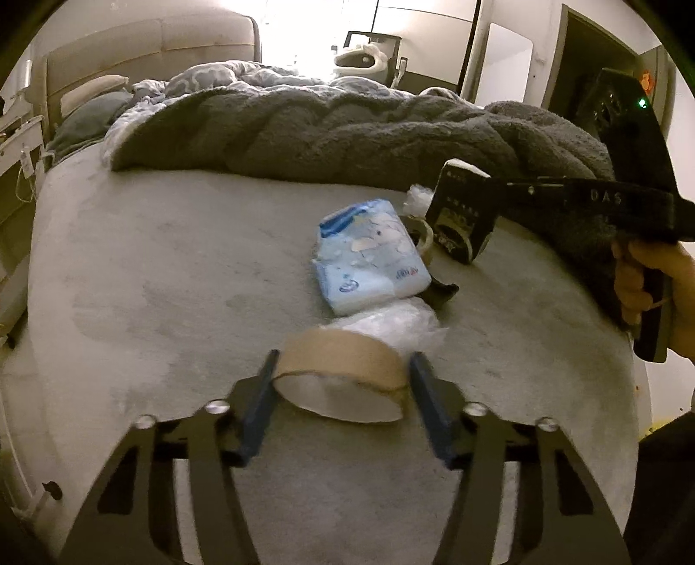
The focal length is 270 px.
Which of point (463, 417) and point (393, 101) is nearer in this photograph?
point (463, 417)

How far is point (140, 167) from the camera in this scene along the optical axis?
0.272 metres

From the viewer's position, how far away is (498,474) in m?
0.044

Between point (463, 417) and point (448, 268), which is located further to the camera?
point (448, 268)

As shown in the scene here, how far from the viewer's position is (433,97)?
354mm

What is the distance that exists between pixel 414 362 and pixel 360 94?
14.98 inches

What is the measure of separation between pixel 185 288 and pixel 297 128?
19.9cm

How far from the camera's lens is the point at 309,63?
1.542 meters

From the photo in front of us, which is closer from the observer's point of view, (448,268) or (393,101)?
(448,268)

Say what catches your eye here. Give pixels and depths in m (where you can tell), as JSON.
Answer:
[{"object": "box", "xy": [456, 226], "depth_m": 0.183}, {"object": "blue-and-white tissue pack", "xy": [374, 256], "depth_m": 0.147}, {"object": "grey bed sheet", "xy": [173, 269], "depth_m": 0.159}, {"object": "brown cardboard tape ring", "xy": [347, 382]}]

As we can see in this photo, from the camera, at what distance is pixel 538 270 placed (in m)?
0.207

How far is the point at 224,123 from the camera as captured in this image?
23.4cm

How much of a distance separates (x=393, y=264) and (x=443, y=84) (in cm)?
204.0

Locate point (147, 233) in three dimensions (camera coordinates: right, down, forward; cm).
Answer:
(-17.2, -4.7, 18.3)

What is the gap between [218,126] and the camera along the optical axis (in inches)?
9.36

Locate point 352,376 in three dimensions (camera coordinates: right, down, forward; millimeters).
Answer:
(3, 30, 86)

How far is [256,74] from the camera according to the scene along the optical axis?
3.315 feet

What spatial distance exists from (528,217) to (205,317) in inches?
13.02
